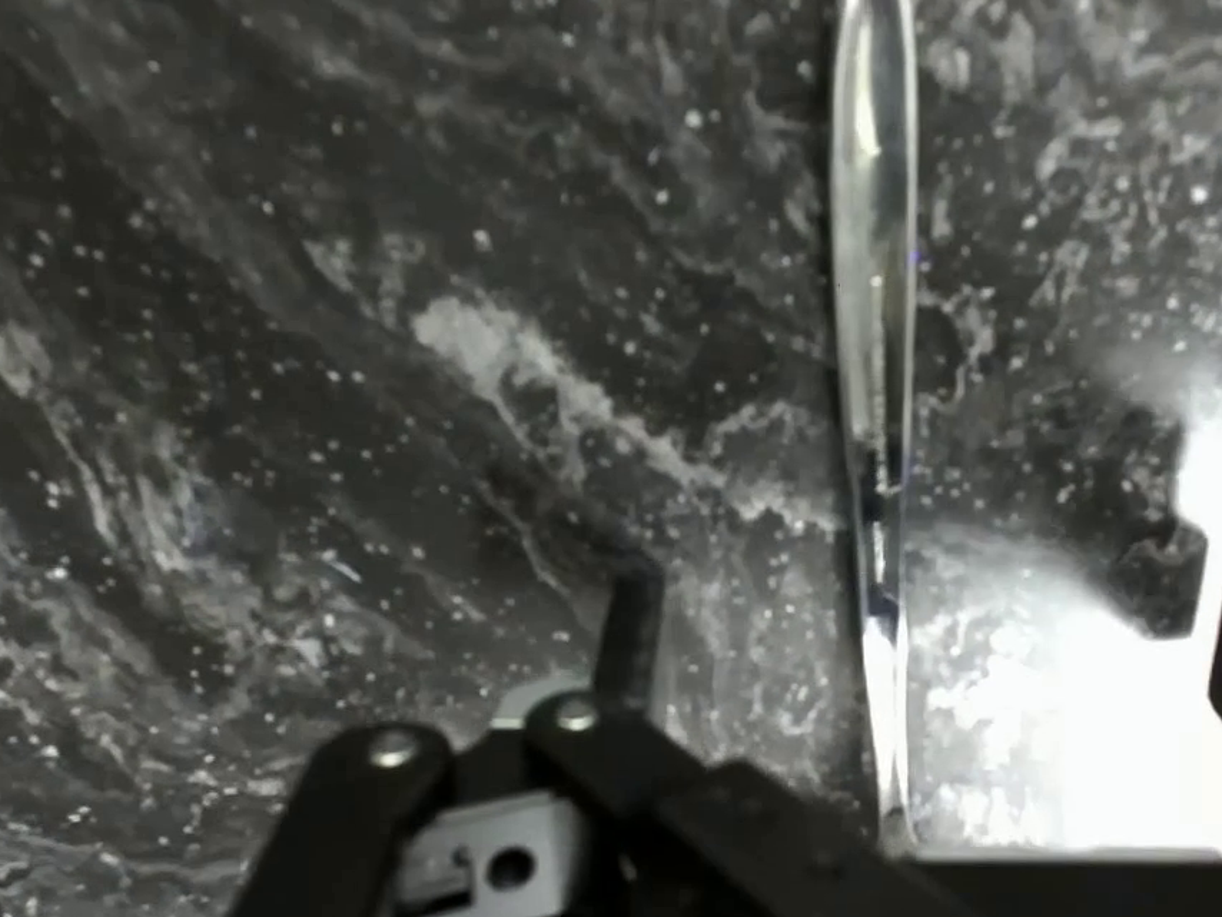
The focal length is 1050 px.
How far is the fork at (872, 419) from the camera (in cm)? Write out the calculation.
Physical span: about 1.0 cm
Endpoints: (840, 419), (912, 419)
Span in the image = 912 - 840 = 72 px
Depth = focal length * physical span / span in the image = 1050 * 1.0 / 72 = 14.6 cm
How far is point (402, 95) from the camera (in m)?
0.133
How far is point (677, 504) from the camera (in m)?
0.154
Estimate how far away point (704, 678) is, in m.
0.165
